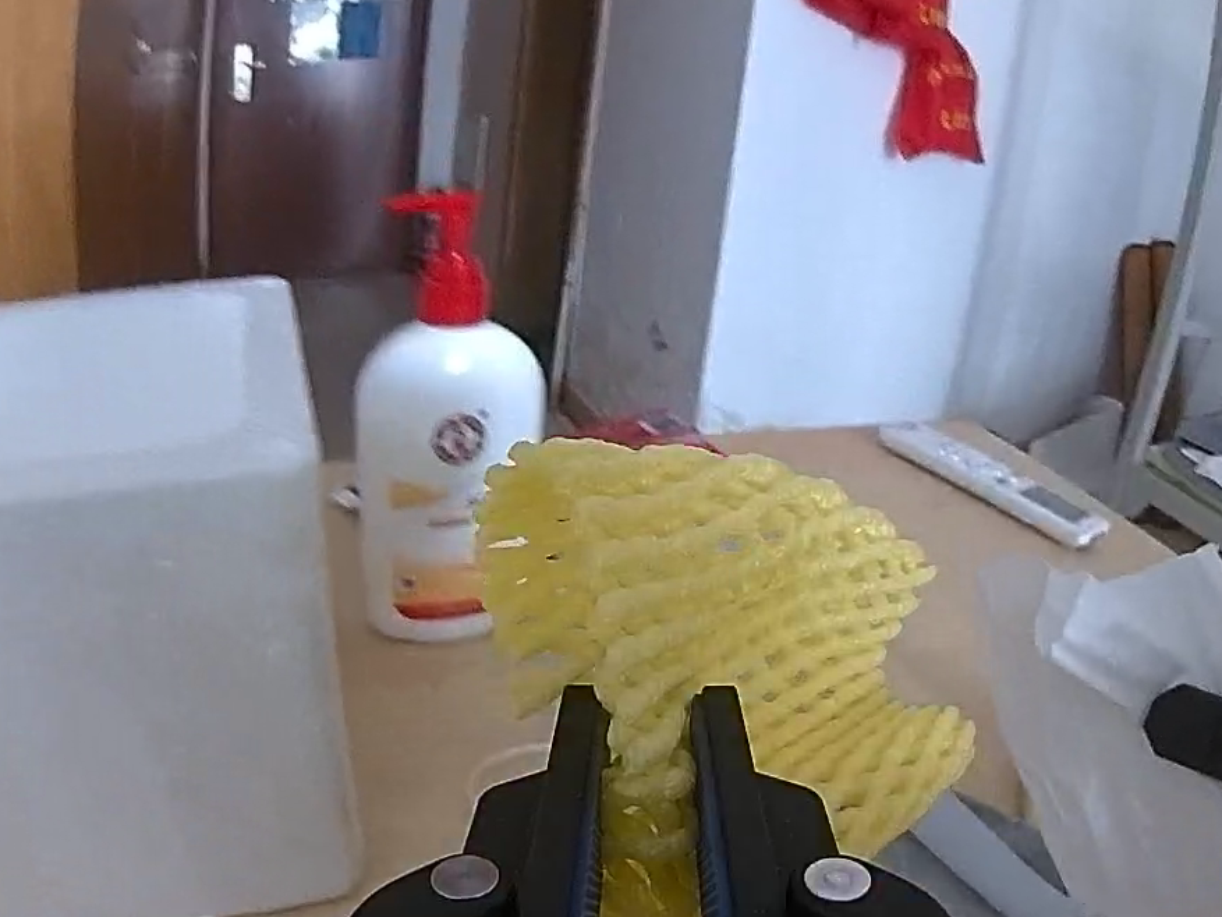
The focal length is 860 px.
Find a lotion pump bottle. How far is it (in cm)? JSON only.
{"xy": [446, 470], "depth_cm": 34.5}
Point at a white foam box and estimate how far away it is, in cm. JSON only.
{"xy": [56, 609], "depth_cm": 16.6}
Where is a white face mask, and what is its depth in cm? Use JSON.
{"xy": [1143, 707], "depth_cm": 18.3}
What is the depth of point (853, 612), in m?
0.153
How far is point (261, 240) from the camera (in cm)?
363.9
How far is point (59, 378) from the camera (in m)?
0.280
